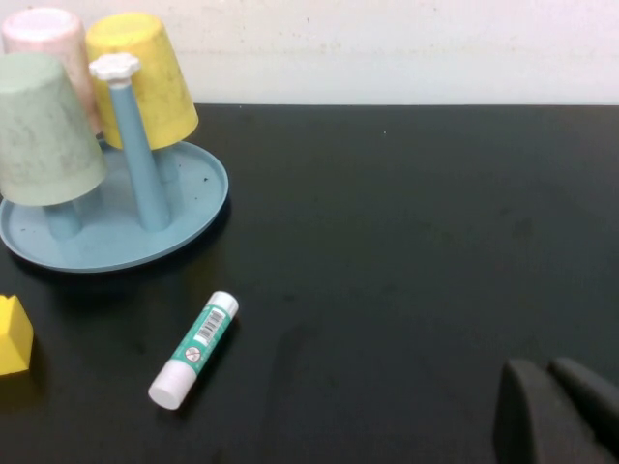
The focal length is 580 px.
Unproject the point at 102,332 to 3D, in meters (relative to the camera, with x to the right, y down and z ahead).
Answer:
(-0.131, 0.061, 0.385)

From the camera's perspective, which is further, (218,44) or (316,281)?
(218,44)

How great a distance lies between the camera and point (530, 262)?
0.43 m

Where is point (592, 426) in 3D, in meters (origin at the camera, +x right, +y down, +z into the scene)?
(0.043, 0.028, 0.088)

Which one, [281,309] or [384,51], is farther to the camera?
[384,51]

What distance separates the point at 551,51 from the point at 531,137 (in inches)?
4.15

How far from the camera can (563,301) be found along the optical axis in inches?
15.86

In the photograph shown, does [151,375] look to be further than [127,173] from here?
No

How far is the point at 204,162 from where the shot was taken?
1.731 feet

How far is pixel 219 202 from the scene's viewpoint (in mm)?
481

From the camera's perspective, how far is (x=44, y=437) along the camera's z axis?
0.33 meters

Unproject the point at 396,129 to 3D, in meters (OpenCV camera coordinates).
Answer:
(0.093, -0.110, 0.579)

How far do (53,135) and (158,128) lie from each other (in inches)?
3.55

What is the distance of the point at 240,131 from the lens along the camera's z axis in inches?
22.76

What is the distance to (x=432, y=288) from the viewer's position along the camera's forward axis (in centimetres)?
41.3

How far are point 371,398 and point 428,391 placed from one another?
0.04m

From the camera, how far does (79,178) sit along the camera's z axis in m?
0.39

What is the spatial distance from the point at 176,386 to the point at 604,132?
471 mm

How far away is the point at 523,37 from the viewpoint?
0.59 meters

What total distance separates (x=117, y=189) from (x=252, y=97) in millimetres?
210

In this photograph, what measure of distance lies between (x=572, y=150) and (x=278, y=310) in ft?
1.09
